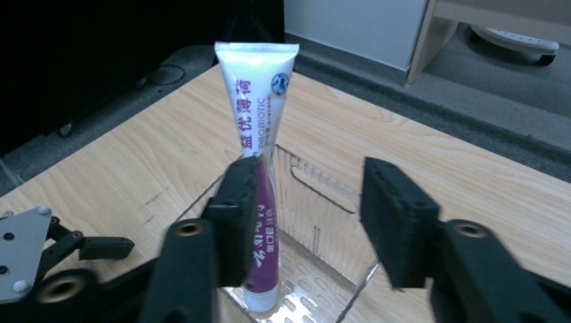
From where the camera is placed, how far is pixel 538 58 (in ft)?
4.704

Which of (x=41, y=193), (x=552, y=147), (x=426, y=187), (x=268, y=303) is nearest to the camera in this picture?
(x=268, y=303)

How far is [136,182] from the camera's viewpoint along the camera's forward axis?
33.8cm

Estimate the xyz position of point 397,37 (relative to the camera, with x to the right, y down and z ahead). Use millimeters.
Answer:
(490, -539, 1263)

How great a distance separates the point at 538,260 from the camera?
255 millimetres

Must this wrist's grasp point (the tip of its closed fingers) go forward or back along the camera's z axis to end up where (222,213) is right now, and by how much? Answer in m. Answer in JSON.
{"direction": "back", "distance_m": 0.042}

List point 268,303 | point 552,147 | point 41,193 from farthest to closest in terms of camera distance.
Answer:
point 552,147 → point 41,193 → point 268,303

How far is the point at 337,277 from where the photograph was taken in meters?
0.252

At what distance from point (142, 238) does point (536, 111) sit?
4.986ft

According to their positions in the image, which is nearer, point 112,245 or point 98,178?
point 112,245

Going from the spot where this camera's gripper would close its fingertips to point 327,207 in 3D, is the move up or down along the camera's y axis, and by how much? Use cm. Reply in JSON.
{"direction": "down", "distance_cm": 2.6}

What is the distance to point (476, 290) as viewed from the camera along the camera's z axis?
51 millimetres

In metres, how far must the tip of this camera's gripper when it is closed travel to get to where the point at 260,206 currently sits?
0.080

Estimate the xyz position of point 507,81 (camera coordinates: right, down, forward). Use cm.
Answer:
(102.1, -36.8, 133.6)

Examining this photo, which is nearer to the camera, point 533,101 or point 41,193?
point 41,193

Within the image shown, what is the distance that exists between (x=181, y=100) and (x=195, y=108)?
0.035 m

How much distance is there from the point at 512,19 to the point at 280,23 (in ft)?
2.872

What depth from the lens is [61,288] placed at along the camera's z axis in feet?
0.179

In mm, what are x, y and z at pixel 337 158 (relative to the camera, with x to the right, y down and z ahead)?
(61, -4, 345)

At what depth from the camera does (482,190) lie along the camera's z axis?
303 mm

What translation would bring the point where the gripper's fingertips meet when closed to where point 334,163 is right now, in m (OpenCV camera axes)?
(0.049, -0.004, 0.227)

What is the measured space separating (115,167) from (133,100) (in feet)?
4.321

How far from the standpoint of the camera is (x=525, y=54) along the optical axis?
1462 millimetres

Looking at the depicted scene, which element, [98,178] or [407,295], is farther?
[98,178]

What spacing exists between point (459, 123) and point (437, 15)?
43.7 cm

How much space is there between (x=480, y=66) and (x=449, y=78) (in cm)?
19.8

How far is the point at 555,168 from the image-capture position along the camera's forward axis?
1023mm
